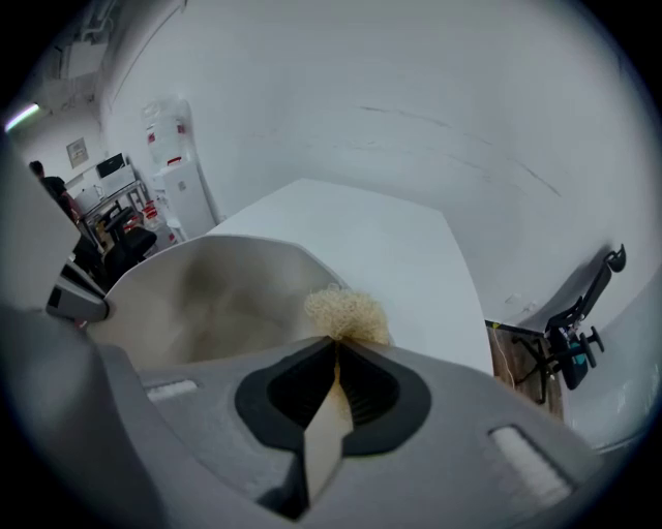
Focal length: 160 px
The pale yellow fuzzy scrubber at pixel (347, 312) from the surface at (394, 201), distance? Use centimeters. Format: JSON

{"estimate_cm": 57.0}

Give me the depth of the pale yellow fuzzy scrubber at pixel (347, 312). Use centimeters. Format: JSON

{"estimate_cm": 11.2}

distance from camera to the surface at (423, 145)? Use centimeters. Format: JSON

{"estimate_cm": 49.0}

